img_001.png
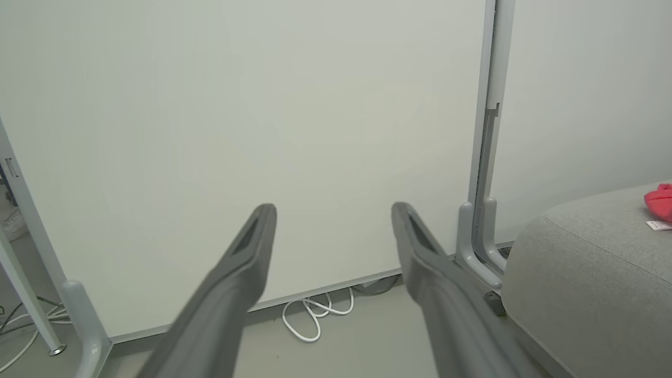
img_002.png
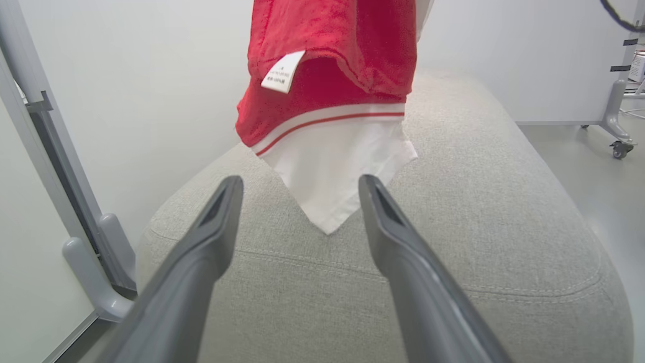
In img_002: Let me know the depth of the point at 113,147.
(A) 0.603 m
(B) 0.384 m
(A)
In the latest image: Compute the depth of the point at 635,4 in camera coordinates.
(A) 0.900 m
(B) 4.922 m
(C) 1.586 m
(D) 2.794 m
(A)
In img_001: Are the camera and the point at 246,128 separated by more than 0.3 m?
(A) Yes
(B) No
(A)
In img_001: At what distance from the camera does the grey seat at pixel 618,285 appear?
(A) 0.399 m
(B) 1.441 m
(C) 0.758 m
(A)
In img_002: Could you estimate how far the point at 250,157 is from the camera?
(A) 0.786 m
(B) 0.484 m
(B)
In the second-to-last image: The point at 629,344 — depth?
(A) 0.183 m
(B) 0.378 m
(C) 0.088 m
(B)
